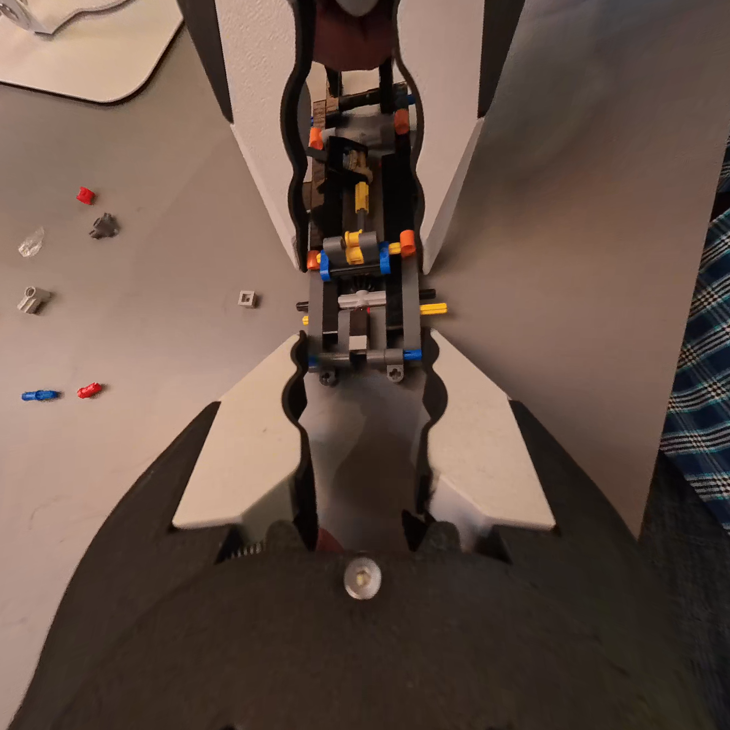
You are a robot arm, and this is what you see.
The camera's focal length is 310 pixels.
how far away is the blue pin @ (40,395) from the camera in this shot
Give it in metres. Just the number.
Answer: 0.168
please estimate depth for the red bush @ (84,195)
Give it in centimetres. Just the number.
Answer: 19.5
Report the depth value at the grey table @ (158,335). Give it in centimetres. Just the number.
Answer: 17.3
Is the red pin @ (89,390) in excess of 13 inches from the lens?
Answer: Nope.
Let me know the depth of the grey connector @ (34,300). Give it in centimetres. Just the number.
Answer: 18.2
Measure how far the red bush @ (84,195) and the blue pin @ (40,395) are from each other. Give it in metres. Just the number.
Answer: 0.128
